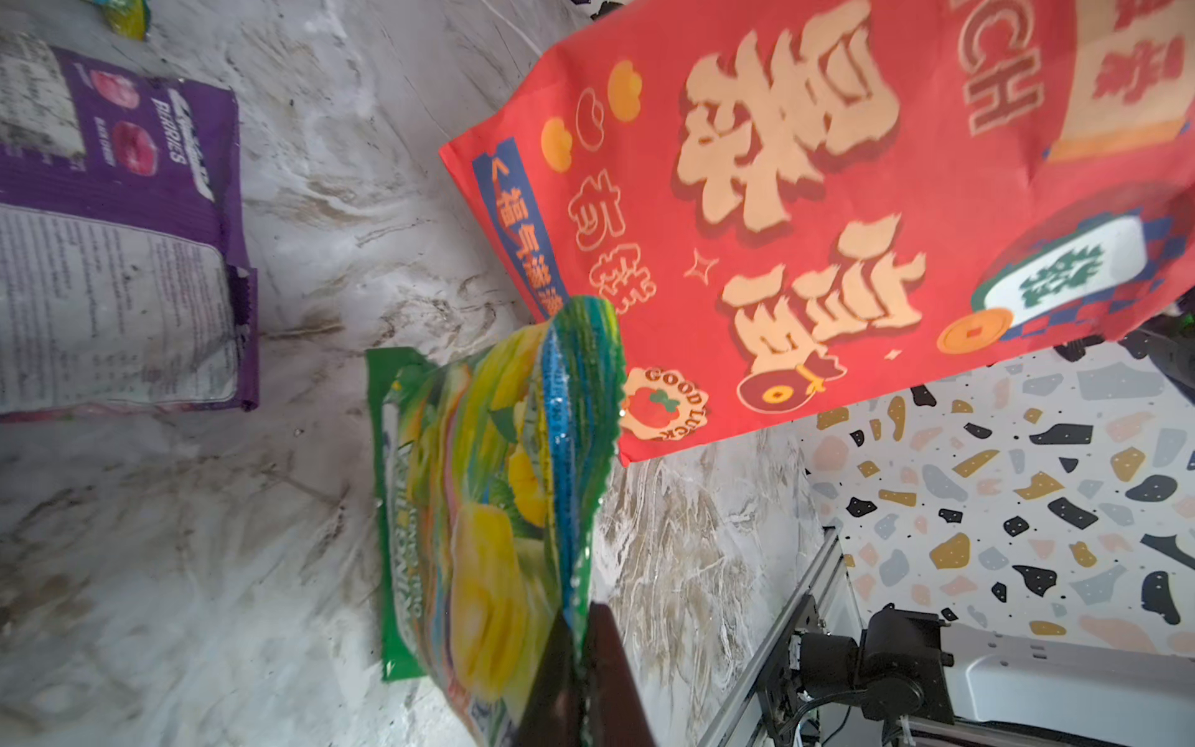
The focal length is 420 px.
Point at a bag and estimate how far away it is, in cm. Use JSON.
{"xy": [809, 226], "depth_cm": 18.5}
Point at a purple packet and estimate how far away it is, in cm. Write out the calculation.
Position in the image: (129, 259)
Endpoints: (130, 71), (130, 408)
Apparent size = 408 - 71 = 337 px
Real size: about 11.4 cm
Distance = focal length * real size / apparent size = 420 * 11.4 / 337 = 14.2 cm
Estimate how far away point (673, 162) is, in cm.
18.9
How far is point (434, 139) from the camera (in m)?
0.281
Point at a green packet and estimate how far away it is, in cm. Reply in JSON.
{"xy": [478, 505], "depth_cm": 11.6}
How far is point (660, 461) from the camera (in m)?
0.396
